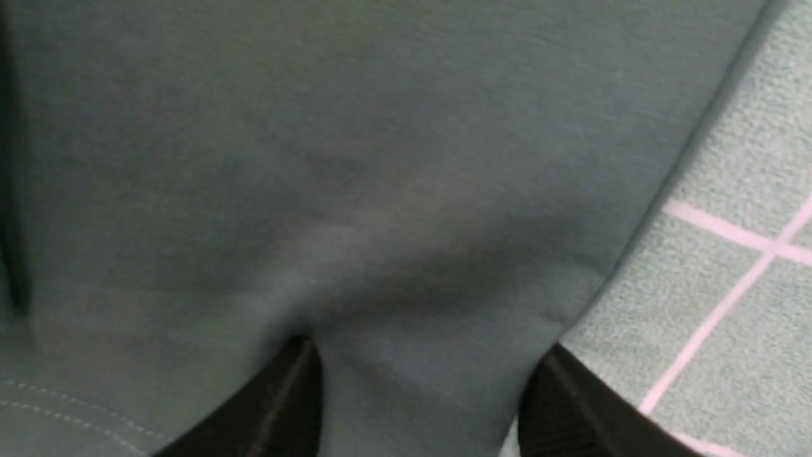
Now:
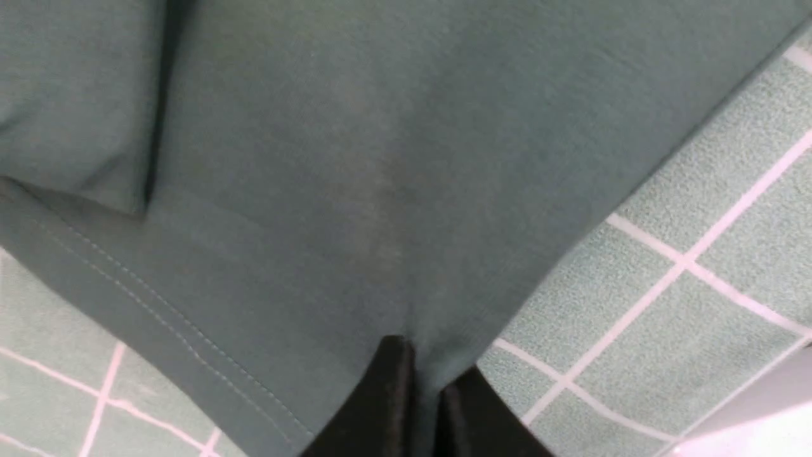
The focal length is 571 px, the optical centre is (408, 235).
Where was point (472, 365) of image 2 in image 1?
on the gripper
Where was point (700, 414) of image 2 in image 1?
out of view
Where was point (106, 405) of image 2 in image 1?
out of view
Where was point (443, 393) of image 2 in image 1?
on the gripper
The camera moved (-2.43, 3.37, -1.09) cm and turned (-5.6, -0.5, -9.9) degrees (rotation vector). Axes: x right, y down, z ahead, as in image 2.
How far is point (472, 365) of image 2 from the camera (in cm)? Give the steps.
In image 1: it moves with the camera, so can't triangulate
Depth ≈ 10.0 cm
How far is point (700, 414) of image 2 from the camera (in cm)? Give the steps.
In image 1: out of view, so can't triangulate
Depth ≈ 16.3 cm
